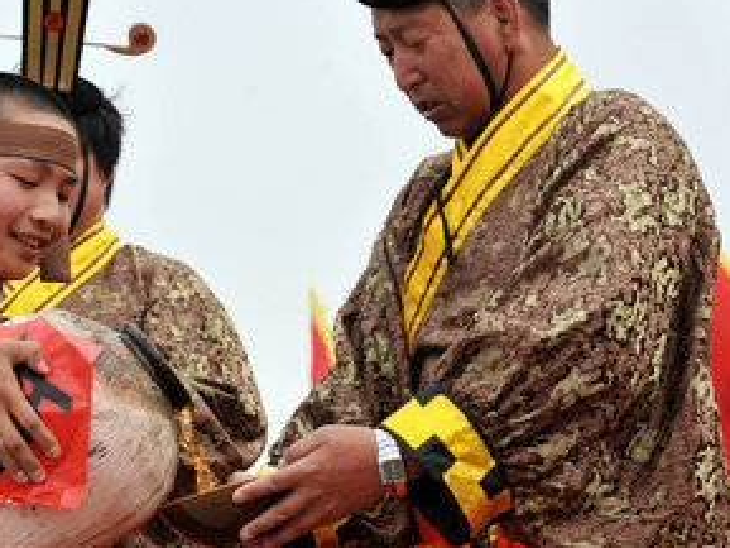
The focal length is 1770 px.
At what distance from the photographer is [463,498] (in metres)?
3.15

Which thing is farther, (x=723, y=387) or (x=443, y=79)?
(x=723, y=387)

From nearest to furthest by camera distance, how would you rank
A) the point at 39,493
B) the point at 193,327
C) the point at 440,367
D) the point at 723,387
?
the point at 39,493
the point at 440,367
the point at 193,327
the point at 723,387

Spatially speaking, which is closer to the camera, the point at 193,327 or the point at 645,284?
the point at 645,284

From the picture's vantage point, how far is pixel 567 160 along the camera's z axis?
3.52 meters

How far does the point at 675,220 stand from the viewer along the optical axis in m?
3.42

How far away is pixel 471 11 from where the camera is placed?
3.73 meters

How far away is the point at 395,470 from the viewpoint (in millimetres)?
3145

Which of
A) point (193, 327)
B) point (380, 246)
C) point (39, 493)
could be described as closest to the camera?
point (39, 493)

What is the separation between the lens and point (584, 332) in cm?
320

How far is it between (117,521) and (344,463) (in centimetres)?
44

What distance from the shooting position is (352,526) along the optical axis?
11.9 feet

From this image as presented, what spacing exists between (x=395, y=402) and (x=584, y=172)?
0.65 metres

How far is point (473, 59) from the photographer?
3716 mm

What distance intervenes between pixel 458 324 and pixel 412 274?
250 millimetres

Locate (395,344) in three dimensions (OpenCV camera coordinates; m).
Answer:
(0.06, 0.15, 3.72)

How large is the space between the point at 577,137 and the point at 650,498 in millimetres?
743

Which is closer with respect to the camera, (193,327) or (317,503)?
(317,503)

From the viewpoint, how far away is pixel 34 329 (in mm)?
2905

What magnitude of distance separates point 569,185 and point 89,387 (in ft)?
3.61

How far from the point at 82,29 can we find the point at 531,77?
1.22 meters

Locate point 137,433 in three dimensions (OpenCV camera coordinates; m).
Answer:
(-0.38, 0.26, 2.93)

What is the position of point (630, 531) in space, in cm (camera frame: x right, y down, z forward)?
(48, 47, 324)
